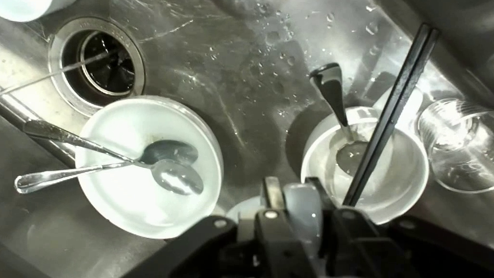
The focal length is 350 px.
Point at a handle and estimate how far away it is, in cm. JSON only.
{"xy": [31, 182], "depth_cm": 37.3}
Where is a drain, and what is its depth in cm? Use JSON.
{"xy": [106, 81], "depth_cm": 43.8}
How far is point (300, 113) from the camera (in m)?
0.387
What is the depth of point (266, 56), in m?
0.366
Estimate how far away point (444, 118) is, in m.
0.350
